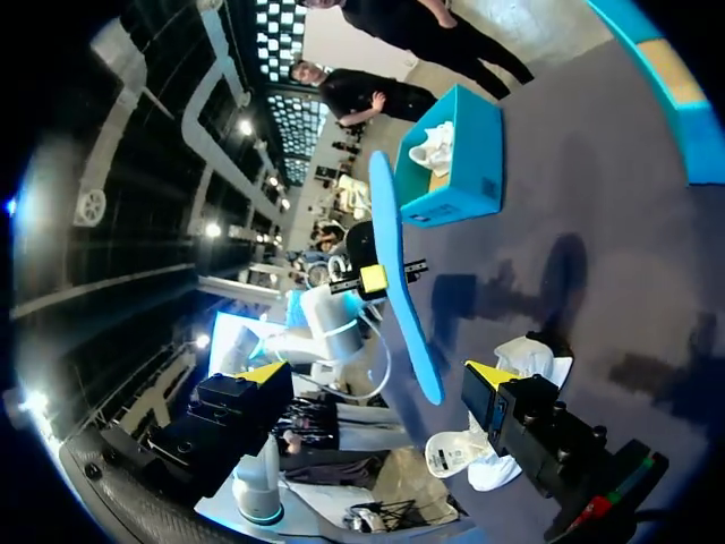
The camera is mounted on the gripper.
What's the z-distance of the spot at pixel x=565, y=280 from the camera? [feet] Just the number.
0.9
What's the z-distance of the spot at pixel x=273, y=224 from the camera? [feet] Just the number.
21.9
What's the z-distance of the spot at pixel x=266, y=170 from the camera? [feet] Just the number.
21.1
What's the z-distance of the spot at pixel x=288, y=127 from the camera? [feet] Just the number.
19.3
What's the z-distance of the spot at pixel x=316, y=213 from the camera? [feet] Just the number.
21.5
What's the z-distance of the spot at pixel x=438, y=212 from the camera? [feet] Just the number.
1.9
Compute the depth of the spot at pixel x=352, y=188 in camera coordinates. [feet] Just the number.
9.1
